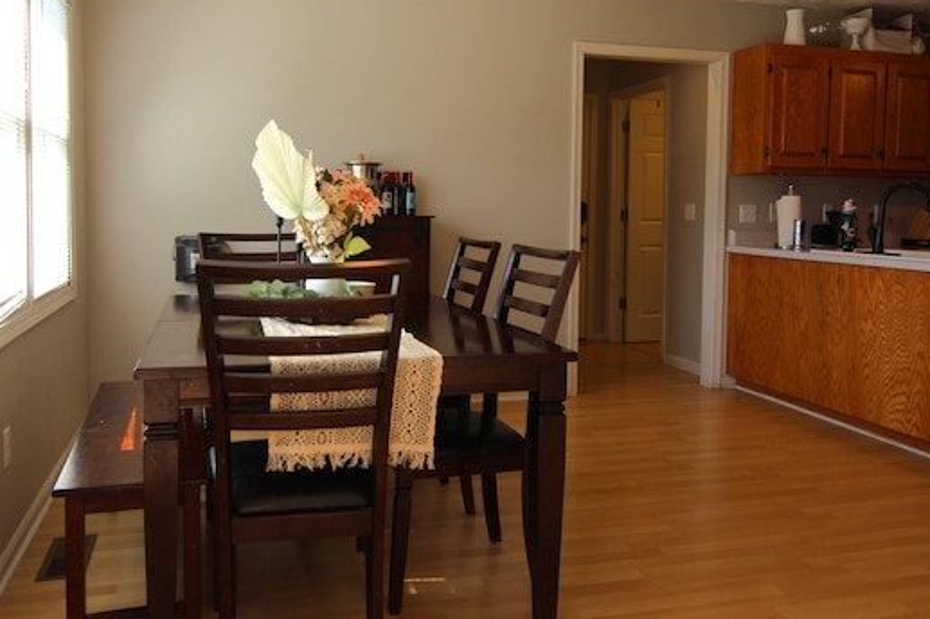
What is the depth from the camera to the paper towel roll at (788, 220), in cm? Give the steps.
Edge pixels: (788, 193), (790, 248)
Real size across the view: about 33.9 cm
Size in pixels = sqrt((790 - 788)^2 + (248 - 193)^2) = 55 px
Focal length: about 710 px
Distance = focal length * real size / size in pixels = 710 * 33.9 / 55 = 437.6 cm
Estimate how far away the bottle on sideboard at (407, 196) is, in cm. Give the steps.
Edge pixels: (407, 171), (410, 215)
Real size across the view: about 25.1 cm
Size in pixels = sqrt((410 - 407)^2 + (215 - 171)^2) = 44 px
Distance = focal length * real size / size in pixels = 710 * 25.1 / 44 = 405.0 cm
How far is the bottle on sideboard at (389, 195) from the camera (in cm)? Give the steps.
Edge pixels: (390, 171), (390, 215)
Real size across the view: about 24.8 cm
Size in pixels = 215 - 171 = 44 px
Distance = focal length * real size / size in pixels = 710 * 24.8 / 44 = 400.2 cm
